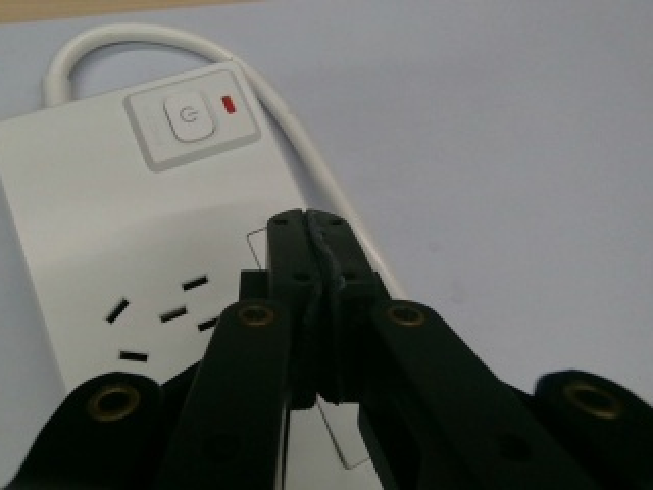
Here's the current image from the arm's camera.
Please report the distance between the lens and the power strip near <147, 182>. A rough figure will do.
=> 5 in
